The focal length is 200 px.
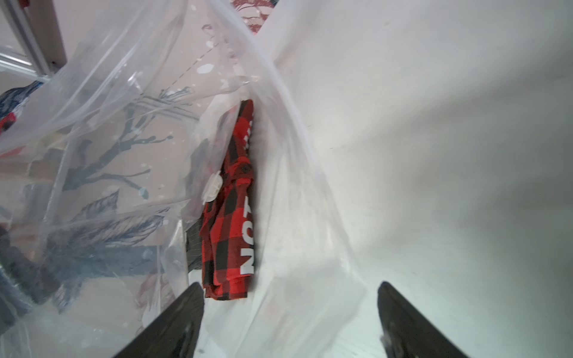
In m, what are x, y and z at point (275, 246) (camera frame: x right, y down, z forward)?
(-0.014, 0.083, 0.259)

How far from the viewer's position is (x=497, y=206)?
112 mm

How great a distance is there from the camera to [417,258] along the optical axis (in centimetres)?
13.7

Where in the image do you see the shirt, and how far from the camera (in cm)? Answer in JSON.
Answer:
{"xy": [230, 217], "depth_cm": 30.3}

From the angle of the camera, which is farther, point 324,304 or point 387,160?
point 324,304

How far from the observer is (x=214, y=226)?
335mm

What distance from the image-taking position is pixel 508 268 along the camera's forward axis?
0.344 feet

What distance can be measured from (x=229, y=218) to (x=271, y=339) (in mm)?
154

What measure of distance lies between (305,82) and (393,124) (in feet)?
0.467

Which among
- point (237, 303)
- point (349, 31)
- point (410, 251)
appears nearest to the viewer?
point (410, 251)

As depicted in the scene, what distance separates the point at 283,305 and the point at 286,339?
3.1 centimetres

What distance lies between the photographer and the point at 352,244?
0.176m

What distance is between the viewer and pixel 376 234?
0.161m

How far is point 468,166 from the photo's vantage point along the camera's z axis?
12.4cm

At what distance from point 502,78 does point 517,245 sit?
0.089 m

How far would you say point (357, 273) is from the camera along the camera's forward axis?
16.9cm

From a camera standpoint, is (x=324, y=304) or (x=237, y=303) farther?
(x=237, y=303)

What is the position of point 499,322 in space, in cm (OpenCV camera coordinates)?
(11.1, 7.1, 10.4)
